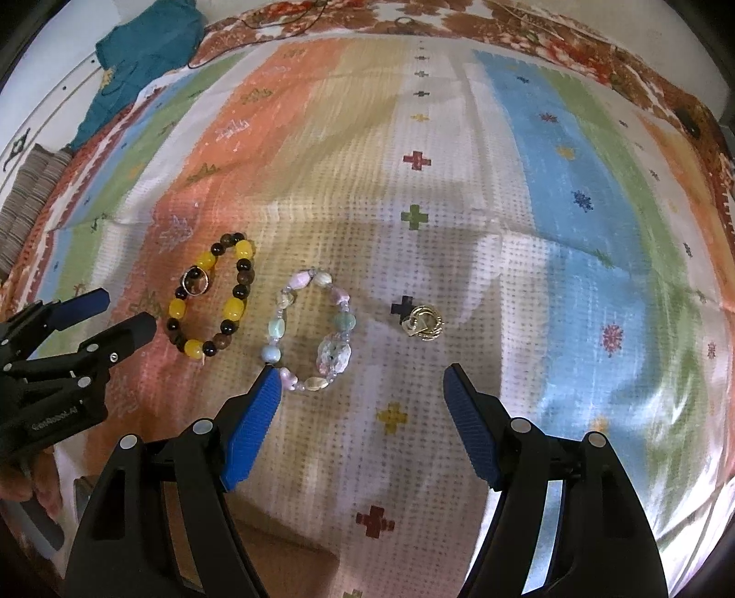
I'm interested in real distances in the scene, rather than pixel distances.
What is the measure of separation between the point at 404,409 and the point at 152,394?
0.16 meters

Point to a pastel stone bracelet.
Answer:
[332, 359]

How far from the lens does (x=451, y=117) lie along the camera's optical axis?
20.6 cm

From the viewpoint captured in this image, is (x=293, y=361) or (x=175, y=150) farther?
(x=175, y=150)

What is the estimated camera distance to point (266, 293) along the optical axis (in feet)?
0.53

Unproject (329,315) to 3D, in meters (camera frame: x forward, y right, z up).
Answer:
(0.153, -0.020, -0.008)

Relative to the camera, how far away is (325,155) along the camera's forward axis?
0.20m

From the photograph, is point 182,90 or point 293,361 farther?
point 182,90

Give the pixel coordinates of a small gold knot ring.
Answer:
(424, 323)

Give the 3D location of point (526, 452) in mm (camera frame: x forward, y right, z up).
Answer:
(61, 44, -42)

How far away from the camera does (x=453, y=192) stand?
171 mm

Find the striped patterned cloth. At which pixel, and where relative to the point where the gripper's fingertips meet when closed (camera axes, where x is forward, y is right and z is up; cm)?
[573,229], offset (3.0, 14.8, 8.8)

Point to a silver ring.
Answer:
[194, 282]

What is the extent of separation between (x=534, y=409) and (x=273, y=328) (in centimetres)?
14.8

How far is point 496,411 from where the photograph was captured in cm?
8.2

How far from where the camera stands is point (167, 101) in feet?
1.01

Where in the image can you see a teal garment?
[142, 50]

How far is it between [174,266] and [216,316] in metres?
0.07

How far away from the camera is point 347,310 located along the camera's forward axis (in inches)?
5.93

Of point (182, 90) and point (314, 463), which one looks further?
point (182, 90)

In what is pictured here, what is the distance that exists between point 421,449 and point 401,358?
48 mm

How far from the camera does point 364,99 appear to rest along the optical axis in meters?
0.23
